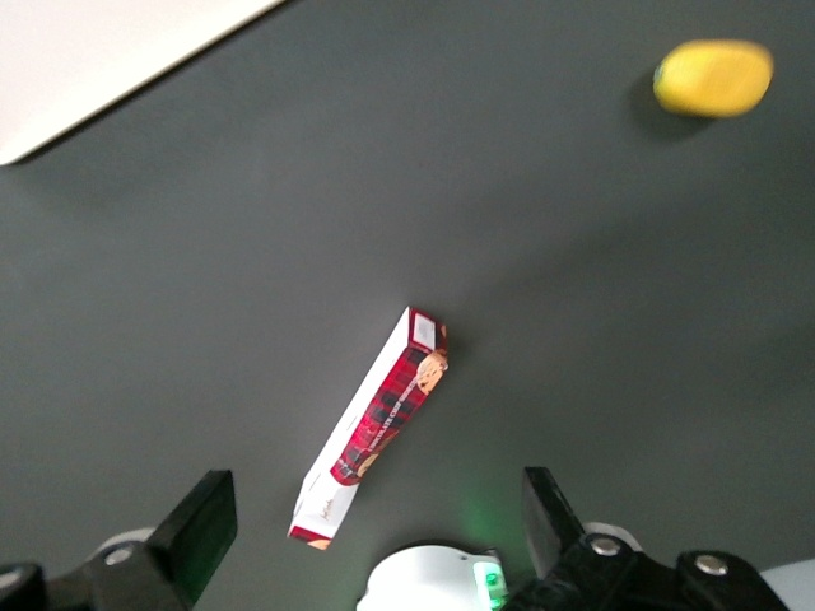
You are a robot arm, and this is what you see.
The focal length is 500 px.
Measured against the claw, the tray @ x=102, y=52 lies left.
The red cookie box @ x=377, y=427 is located 10.3 in from the end effector's fingertips.
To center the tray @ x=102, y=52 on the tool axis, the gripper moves 8.9 in to the left and 8.4 in up.
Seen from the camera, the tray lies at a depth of 15.0 in.
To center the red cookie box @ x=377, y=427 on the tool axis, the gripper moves 0.6 in to the left and 3.4 in down.
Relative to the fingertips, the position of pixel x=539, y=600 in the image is lower.
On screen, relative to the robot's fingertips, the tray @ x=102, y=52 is higher.
